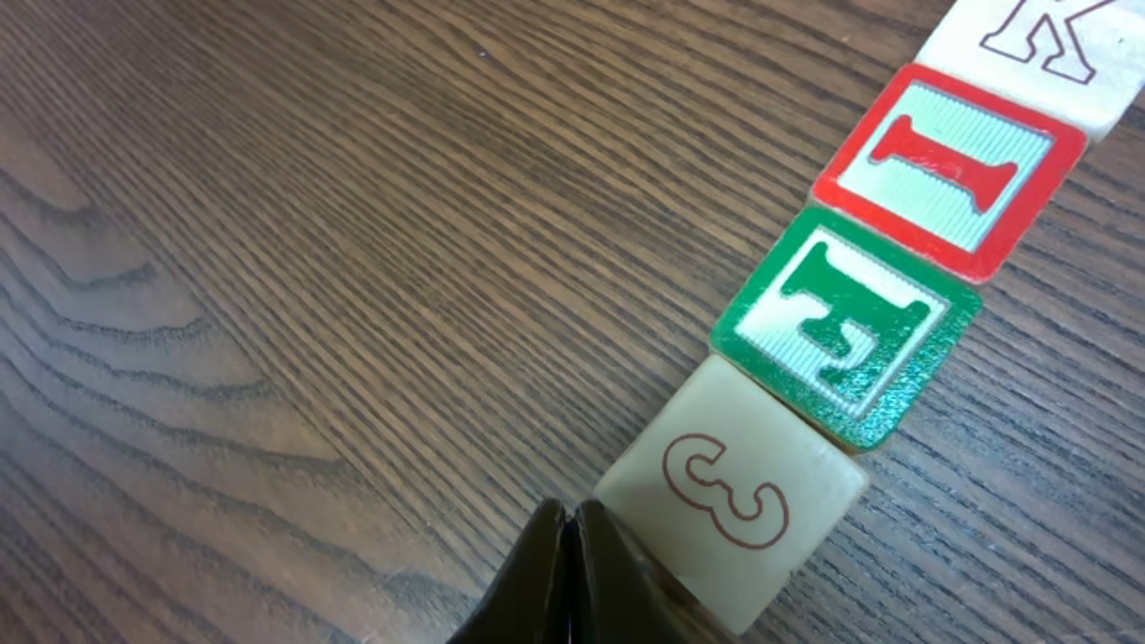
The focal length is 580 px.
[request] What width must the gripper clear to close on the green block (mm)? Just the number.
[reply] 29
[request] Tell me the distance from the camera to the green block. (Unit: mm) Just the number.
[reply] 89
